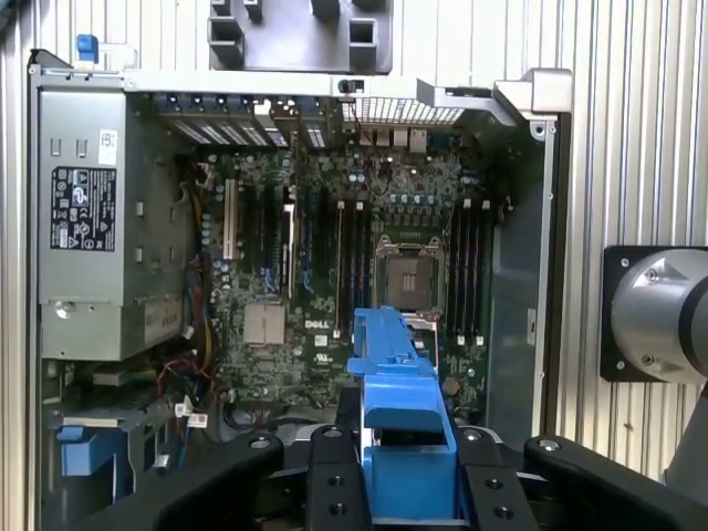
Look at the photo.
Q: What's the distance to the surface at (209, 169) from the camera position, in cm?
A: 48.3 cm.
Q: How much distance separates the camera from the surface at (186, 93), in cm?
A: 33.8 cm.
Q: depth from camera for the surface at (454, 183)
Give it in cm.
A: 48.7 cm.
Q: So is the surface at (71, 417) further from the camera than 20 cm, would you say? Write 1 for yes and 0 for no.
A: 1
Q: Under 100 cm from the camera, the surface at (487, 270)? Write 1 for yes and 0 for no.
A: 1
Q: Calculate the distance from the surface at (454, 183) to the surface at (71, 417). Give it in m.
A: 0.428 m.
